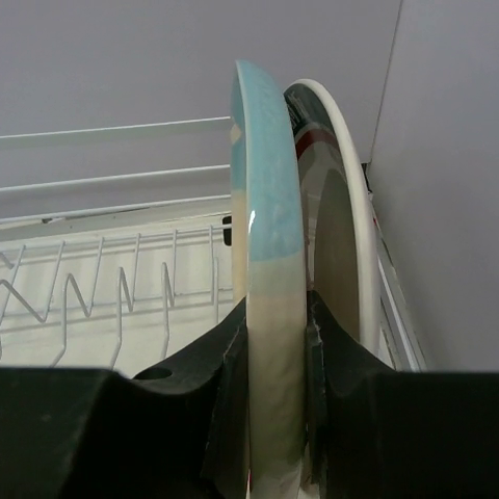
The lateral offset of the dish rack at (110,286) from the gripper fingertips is 152mm left.
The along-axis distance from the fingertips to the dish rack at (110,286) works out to 108mm.
